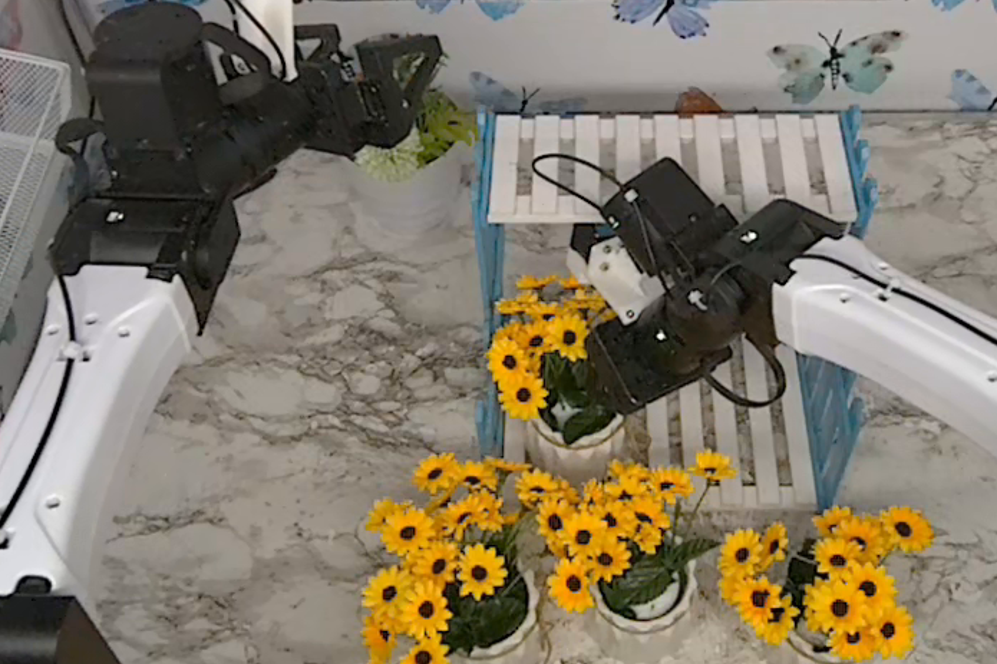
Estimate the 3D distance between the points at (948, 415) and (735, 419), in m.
0.412
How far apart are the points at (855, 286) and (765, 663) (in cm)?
40.1
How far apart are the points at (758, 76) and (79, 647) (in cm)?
96.3
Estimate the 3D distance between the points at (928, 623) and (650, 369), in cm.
32.9
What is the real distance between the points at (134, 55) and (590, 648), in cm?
57.3
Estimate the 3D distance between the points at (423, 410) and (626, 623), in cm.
29.4
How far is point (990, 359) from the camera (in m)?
0.547
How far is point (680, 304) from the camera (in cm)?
69.7
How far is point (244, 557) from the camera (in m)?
0.913
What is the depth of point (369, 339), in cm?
105.2
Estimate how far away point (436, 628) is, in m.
0.700
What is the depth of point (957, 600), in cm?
89.1
